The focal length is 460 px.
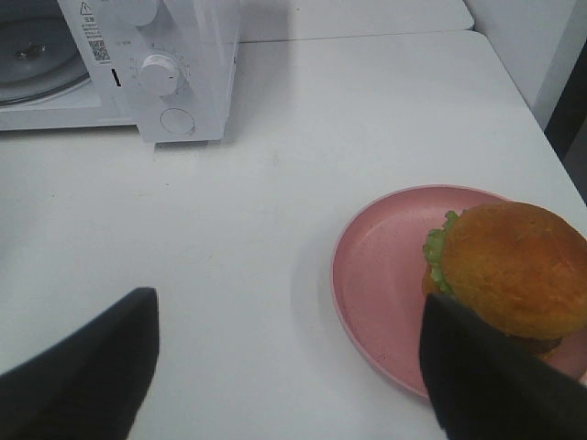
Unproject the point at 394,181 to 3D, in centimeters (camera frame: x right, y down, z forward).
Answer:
(10.5, -2.3, 47.7)

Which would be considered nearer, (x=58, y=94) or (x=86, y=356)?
(x=86, y=356)

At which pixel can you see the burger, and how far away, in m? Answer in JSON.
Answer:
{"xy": [514, 266], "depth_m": 0.295}

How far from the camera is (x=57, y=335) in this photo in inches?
15.36

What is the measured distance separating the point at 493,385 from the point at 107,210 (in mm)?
453

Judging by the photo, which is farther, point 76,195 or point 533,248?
point 76,195

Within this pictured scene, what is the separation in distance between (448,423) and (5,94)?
1.862 feet

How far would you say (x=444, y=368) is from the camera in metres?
0.12

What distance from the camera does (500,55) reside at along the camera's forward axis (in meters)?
0.63

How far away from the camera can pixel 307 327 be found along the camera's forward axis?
1.236 ft

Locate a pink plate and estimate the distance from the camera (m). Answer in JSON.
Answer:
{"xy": [381, 276], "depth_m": 0.400}

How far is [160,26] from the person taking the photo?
1.348 ft

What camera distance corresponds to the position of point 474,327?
10.0cm

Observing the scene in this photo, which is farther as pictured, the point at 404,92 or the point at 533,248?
the point at 404,92

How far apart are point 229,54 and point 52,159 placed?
9.59 inches

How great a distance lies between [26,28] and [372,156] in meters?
0.49

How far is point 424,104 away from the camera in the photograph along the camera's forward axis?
1.815 ft

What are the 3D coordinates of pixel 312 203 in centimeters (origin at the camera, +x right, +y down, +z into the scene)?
(1.8, 0.0, 46.4)

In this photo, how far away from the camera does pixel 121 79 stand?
0.45m
